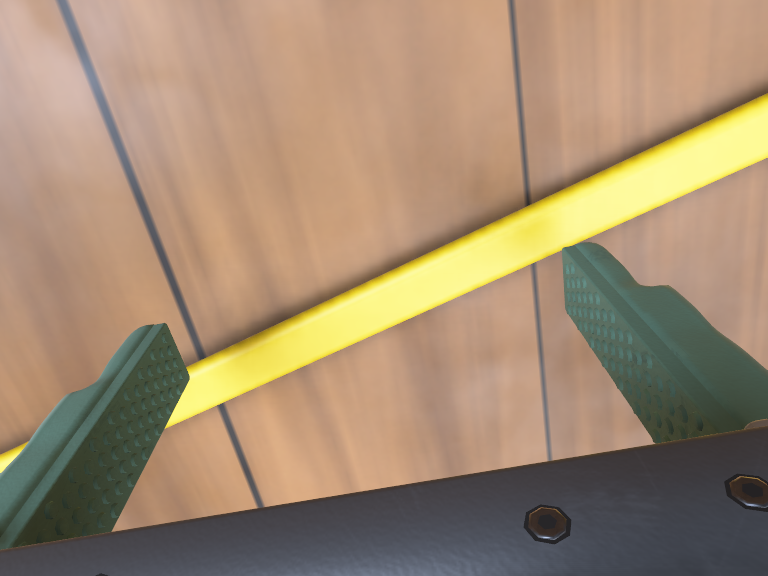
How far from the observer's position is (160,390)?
0.142 metres

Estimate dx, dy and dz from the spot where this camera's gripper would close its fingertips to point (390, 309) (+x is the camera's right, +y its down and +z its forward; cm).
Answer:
(0.7, -0.1, 2.4)

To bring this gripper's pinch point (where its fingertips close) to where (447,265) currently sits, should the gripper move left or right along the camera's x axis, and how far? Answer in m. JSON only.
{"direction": "right", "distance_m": 0.025}

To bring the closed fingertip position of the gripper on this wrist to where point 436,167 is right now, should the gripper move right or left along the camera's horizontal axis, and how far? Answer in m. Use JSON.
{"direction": "right", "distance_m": 0.021}

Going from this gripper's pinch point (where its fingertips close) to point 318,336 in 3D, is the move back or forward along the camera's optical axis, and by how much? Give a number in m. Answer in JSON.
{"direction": "forward", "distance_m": 0.028}

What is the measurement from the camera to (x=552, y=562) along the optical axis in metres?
0.052

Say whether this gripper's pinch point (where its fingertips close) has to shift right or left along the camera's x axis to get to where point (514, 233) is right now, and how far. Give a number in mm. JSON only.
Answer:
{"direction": "right", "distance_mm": 45}

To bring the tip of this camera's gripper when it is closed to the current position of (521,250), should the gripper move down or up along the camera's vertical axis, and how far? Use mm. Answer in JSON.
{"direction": "up", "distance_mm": 20}

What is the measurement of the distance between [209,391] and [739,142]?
0.609 ft

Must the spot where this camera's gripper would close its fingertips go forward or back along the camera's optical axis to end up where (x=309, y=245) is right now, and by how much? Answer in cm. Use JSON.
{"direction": "forward", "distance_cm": 2.3}

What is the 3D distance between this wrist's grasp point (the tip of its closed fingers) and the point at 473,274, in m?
0.041

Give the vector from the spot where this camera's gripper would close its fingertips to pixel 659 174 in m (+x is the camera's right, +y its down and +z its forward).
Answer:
(0.087, -0.042, 0.007)

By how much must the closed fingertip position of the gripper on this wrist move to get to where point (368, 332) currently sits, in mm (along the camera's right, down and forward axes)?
(0, 7, 28)

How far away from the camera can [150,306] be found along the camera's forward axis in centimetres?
18.4

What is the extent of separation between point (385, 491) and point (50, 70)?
0.513 ft

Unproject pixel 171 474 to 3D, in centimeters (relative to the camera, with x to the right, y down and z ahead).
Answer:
(-8.5, 7.5, 21.6)

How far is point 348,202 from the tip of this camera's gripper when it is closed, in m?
0.039

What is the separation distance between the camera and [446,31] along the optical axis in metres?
0.150

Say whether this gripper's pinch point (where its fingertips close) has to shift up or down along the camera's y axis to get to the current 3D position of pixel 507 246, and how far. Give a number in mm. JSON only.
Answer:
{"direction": "up", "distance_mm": 21}
